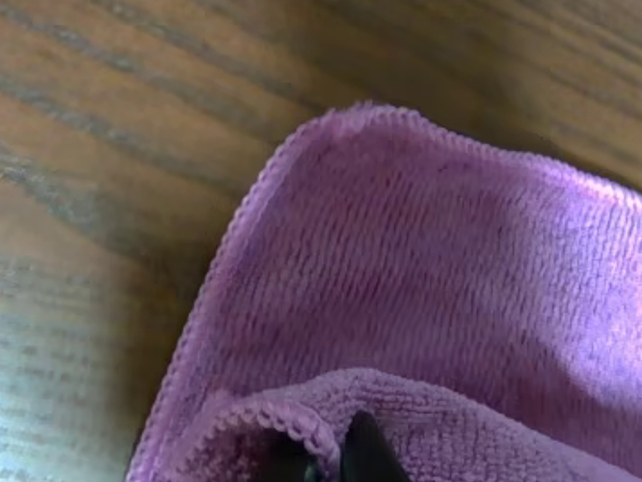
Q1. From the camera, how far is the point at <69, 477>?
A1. about 0.115 meters

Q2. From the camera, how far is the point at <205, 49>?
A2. about 0.121 meters

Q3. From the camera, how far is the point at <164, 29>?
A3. about 0.118 meters

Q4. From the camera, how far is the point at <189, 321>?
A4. about 0.120 meters

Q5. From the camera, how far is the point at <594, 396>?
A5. about 0.145 meters

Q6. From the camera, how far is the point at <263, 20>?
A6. about 0.124 meters

